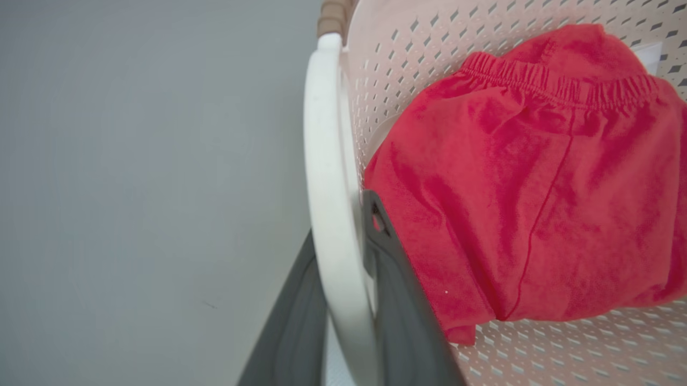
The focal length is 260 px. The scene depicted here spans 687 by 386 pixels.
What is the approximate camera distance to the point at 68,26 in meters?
0.37

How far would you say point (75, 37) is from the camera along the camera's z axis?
1.186ft

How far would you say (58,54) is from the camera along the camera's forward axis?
358 millimetres

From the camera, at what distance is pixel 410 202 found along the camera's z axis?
0.17 metres
